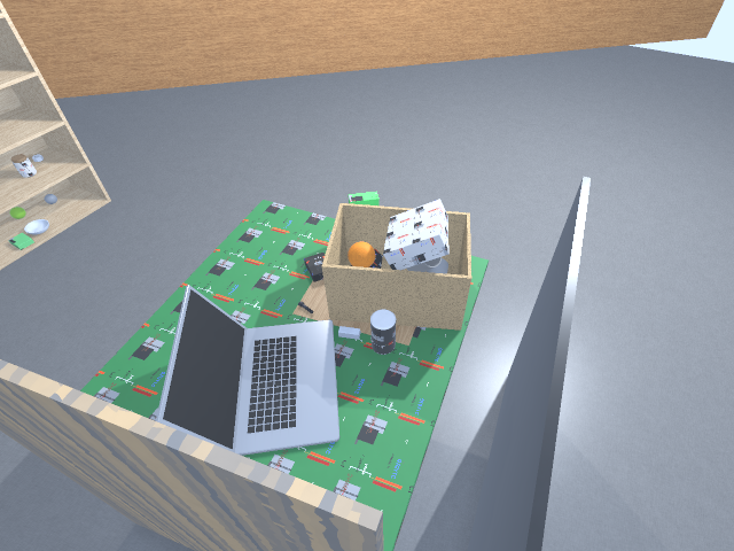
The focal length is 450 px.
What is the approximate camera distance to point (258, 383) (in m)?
1.175

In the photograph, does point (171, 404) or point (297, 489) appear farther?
point (171, 404)

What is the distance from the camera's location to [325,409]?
1119 mm

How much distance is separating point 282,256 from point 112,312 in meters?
1.143

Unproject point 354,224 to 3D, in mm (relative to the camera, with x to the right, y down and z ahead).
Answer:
(-34, -154, 1375)

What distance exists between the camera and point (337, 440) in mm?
1070

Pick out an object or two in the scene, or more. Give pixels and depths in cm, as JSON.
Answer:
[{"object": "laptop", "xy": [250, 381], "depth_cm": 118.1}, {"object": "box", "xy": [416, 235], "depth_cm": 114.4}, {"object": "can", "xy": [383, 331], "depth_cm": 114.8}]

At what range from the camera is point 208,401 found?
104.8 centimetres

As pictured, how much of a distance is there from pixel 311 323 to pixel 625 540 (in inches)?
50.28

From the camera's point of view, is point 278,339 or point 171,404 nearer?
point 171,404

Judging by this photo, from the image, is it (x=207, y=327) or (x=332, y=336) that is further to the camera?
(x=332, y=336)

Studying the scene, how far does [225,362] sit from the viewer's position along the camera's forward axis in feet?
3.788

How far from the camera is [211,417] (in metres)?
1.037

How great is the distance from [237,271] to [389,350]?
1.857 feet

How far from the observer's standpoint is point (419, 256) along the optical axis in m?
1.141

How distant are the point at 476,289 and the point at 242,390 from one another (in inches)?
28.55

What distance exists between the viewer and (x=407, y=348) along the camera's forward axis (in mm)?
1243

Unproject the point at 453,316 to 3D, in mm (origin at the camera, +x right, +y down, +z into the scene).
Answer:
(241, 114, 1234)
